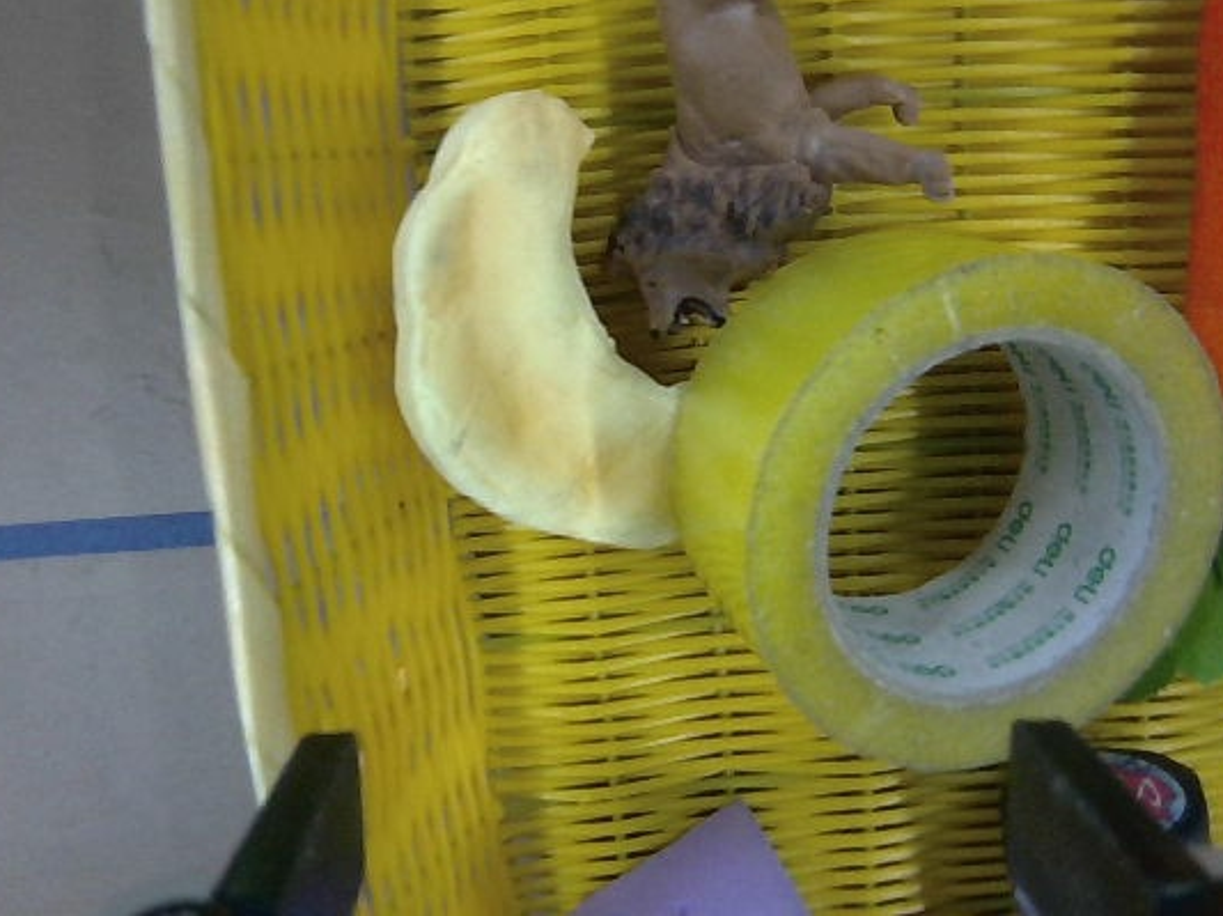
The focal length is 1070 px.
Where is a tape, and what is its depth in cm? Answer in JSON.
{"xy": [1070, 595], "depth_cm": 24.4}
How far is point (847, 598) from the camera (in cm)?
27.9
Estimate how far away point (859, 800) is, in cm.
29.1
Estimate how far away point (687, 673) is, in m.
0.288
